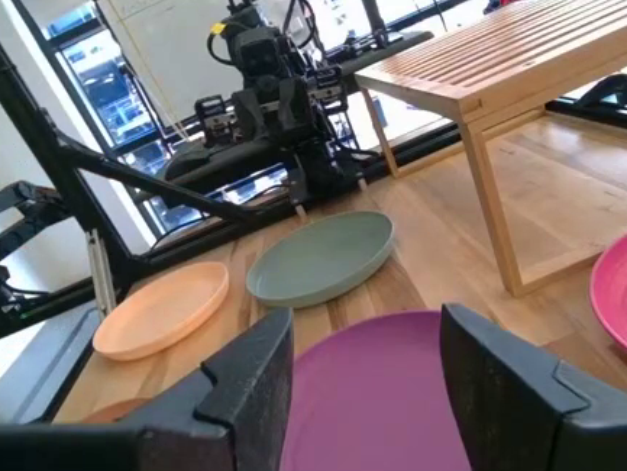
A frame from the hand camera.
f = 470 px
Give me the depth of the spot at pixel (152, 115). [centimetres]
~340.3 centimetres.
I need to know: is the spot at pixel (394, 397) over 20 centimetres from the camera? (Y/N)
Y.
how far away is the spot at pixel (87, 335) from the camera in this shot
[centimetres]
~66.7 centimetres.
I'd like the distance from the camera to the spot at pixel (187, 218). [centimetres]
~89.2 centimetres.
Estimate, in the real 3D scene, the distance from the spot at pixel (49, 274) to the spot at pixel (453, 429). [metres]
~4.179 metres.
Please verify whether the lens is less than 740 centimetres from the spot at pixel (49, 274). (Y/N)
Y.
